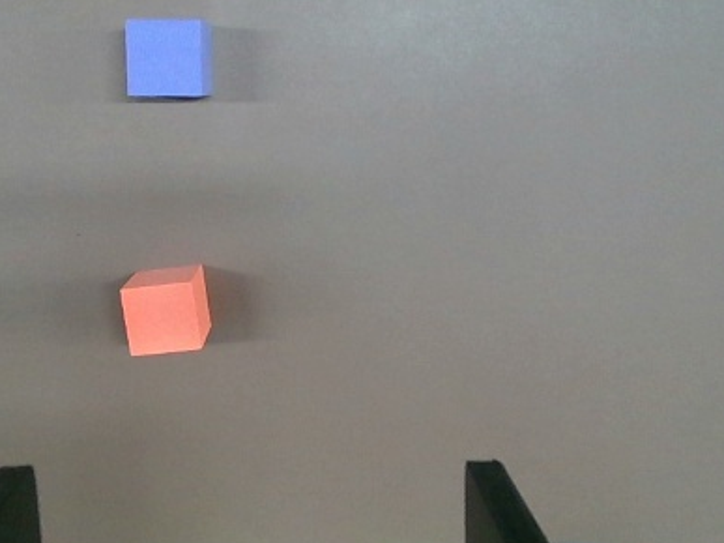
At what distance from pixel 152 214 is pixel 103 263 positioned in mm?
66

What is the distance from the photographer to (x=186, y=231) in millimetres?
647

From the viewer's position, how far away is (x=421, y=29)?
61.1 centimetres

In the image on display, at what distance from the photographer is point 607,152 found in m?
0.651

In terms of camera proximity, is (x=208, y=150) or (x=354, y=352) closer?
(x=208, y=150)

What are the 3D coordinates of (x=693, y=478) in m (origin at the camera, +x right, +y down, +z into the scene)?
(0.319, 0.199, 0.745)

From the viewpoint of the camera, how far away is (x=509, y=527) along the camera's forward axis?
0.418 ft

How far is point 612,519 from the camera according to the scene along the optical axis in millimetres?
753

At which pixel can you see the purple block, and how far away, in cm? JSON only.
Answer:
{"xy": [167, 60], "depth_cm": 54.4}

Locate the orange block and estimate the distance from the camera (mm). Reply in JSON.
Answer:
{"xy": [167, 313], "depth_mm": 601}

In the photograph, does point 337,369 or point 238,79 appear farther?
point 337,369

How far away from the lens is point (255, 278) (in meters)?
0.663

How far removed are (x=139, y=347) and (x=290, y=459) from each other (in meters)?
0.198

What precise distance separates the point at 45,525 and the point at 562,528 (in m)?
0.514

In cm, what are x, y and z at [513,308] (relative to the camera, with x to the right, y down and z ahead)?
(13.8, 3.2, 68.6)

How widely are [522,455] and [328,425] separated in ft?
0.623

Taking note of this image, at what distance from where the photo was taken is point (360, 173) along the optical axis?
0.642 meters

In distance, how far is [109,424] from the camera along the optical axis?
0.695 meters

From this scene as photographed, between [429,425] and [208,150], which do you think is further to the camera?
[429,425]
